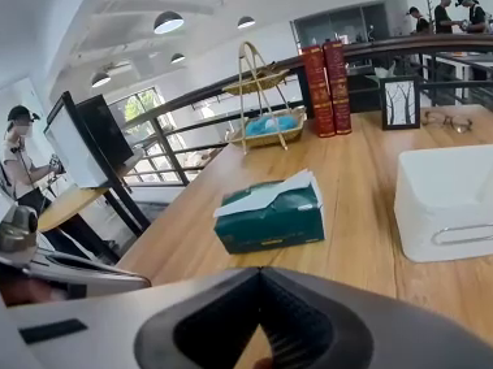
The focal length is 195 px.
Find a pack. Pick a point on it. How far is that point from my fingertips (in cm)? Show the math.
Where the fingertips would meet: at (253, 263), depth ~ 10.7 cm
Pack: at (269, 213), depth ~ 26.7 cm
Ahead = object depth - fingertip depth = 26.7 - 10.7 = 16.0 cm
Right of the fingertips ~ 1.3 cm
Down from the fingertips ~ 0.5 cm
Total distance = sqrt(ahead**2 + right**2 + down**2) = sqrt(16.0**2 + 1.3**2 + 0.5**2) = 16.1 cm
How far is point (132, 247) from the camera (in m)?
0.404
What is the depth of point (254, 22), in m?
4.583
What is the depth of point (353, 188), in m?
0.373
